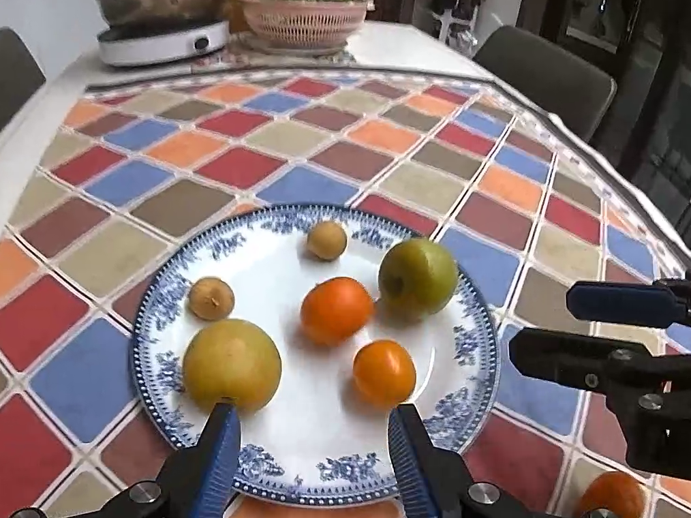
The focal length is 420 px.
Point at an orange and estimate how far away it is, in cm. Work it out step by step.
Position in the image: (385, 375)
Opposite edges: (357, 388), (412, 359)
Span in pixels = √((412 - 357)² + (388 - 359)²) = 62 px
True span ≈ 3.1 cm
Depth = focal length · true span / span in pixels = 420 · 3.1 / 62 = 21.0 cm
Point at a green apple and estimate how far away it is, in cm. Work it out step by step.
Position in the image: (419, 271)
Opposite edges: (399, 314), (435, 242)
Span in pixels = √((435 - 399)² + (314 - 242)²) = 80 px
True span ≈ 4.8 cm
Depth = focal length · true span / span in pixels = 420 · 4.8 / 80 = 25.2 cm
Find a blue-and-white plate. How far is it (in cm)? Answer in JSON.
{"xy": [317, 446], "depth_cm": 20.2}
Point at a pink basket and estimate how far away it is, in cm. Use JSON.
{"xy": [283, 22], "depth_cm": 57.7}
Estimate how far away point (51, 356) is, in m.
0.23
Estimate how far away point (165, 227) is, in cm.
31.4
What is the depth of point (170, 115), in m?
0.46
